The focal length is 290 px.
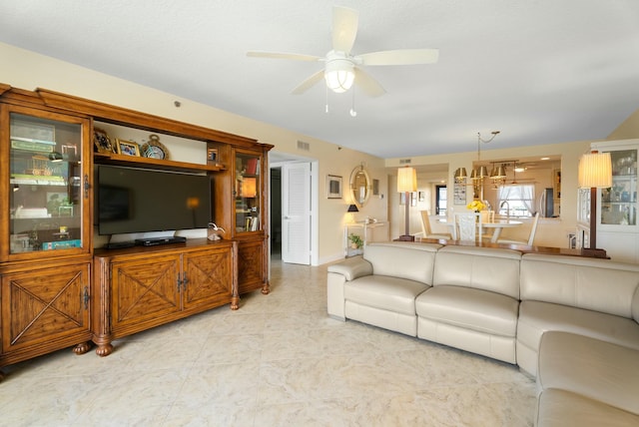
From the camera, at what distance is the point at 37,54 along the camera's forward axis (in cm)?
253

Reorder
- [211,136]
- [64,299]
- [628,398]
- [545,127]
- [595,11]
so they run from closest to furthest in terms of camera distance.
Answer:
[628,398], [595,11], [64,299], [211,136], [545,127]

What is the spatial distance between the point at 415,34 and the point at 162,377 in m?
3.14

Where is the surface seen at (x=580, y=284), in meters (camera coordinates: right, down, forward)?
(2.06, 0.56, 2.32)

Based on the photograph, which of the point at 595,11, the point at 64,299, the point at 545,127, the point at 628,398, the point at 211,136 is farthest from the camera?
the point at 545,127

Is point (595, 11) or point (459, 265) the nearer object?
point (595, 11)

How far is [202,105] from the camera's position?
3.76m

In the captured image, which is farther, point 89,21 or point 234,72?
point 234,72

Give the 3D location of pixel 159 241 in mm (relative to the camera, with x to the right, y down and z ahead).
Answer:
(-1747, 310, 3205)

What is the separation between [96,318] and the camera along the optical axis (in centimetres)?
246

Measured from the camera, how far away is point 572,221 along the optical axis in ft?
19.8

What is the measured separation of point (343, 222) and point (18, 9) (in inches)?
221

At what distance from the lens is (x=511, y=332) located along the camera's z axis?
7.19 feet

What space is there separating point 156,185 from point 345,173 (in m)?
4.31

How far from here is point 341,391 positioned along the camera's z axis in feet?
6.45

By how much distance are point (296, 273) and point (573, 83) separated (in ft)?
14.7

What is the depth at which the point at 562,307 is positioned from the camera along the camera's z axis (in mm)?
2254

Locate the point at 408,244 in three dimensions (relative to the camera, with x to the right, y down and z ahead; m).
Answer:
(1.01, 0.36, 3.34)

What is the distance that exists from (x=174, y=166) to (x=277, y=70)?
149 centimetres

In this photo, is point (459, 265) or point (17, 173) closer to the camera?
point (17, 173)

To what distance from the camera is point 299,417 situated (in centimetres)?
173

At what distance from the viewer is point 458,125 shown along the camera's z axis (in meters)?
4.71

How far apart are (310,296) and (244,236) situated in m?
1.19
